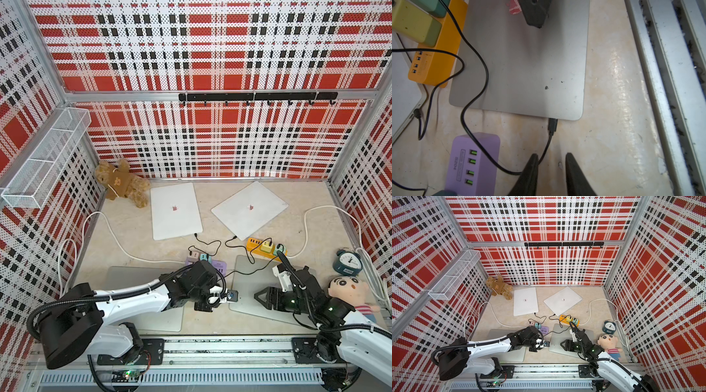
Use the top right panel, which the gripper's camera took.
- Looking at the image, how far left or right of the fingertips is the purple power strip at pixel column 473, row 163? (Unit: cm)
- left: 9.3 cm
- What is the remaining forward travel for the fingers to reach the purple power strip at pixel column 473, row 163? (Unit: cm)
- about 2.2 cm
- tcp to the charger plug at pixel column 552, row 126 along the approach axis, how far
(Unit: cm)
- about 4.2 cm
